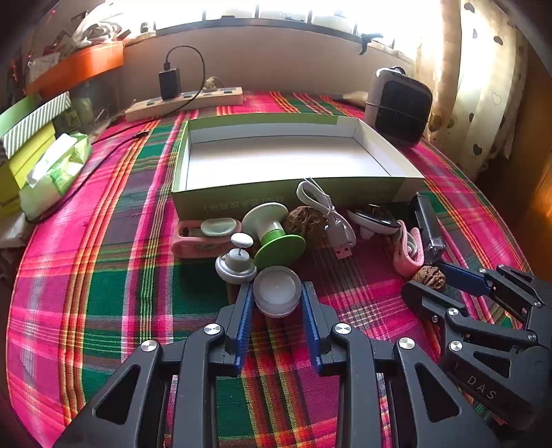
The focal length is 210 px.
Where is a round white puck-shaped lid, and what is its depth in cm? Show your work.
Pixel: (277, 290)
Edge pixels: (277, 265), (277, 317)
Span in the image = 317 - 265 = 52 px
Physical span ≈ 3.0 cm
Depth = focal length · physical span / span in the image = 210 · 3.0 / 52 = 12.1 cm
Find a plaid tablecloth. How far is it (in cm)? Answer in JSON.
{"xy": [104, 276], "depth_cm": 12.0}
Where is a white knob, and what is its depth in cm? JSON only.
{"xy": [237, 264], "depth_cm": 11.6}
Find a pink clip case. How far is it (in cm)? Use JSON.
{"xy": [204, 241], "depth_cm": 12.6}
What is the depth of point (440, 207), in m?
0.209
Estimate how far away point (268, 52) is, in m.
0.400
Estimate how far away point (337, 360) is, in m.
0.065
